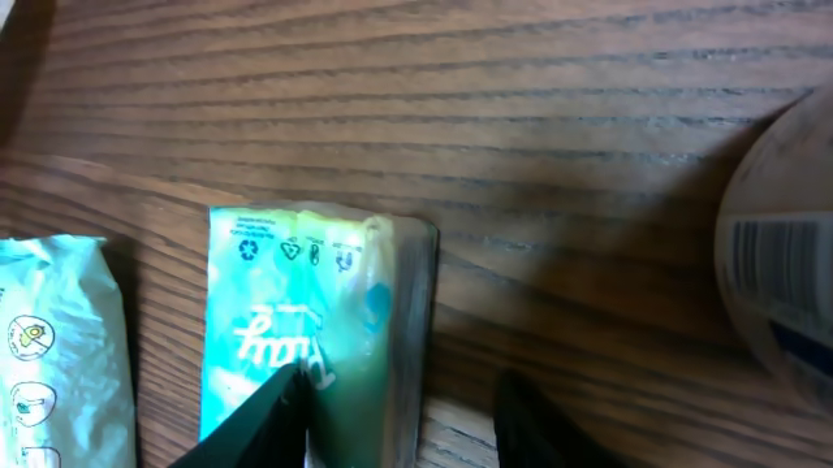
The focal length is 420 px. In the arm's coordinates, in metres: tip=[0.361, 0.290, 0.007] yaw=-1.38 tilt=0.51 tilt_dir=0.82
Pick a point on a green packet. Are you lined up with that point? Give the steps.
Green packet: pixel (311, 325)
Going straight down, the gripper lands at: (412, 386)
Gap right in the picture ≈ -0.016 m
Gap up in the picture ≈ 0.016 m
Picture right, in the arm's axes = (cos(yaw), sin(yaw)) = (cos(-1.38), sin(-1.38)) = (0.190, -0.982)
Picture up, in the arm's axes = (-sin(yaw), cos(yaw)) = (0.982, 0.190)
Move = gap right × picture right + gap up × picture up = -0.016 × (0.190, -0.982) + 0.016 × (0.982, 0.190) = (0.013, 0.019) m
Goal = tip + move = (0.361, 0.290) + (0.013, 0.019) = (0.374, 0.309) m
Distance to move = √(0.013² + 0.019²) = 0.023 m
Lined up (within 0.02 m)? 0.023 ≥ 0.02, so no
